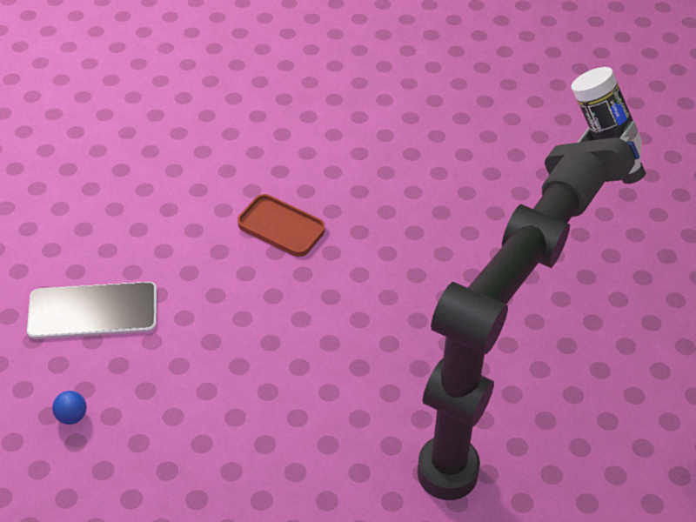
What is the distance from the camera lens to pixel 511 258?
51.77 inches

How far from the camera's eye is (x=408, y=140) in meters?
1.819

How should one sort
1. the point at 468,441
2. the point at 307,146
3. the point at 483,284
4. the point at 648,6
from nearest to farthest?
the point at 483,284, the point at 468,441, the point at 307,146, the point at 648,6

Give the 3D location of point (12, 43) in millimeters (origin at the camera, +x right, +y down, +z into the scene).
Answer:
(-511, -332, 1947)

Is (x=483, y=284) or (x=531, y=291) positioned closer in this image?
(x=483, y=284)

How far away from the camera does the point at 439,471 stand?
1430 millimetres

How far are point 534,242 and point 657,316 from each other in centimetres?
33.9

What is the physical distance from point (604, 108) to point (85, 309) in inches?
26.89

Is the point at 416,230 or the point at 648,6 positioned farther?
the point at 648,6

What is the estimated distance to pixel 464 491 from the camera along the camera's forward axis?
1435 millimetres

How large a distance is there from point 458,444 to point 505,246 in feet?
0.724

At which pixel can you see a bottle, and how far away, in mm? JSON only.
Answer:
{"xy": [606, 111], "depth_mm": 1493}

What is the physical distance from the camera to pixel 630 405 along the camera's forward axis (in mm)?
1532

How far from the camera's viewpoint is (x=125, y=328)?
159.0 centimetres

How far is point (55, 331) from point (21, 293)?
0.281 feet

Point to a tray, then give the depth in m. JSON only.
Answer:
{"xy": [281, 224], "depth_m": 1.710}

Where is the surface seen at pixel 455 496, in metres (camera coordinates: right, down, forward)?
(0.121, 0.265, 1.437)

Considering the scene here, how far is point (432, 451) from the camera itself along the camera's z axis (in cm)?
142.3

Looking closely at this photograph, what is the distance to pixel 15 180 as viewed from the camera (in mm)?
1762
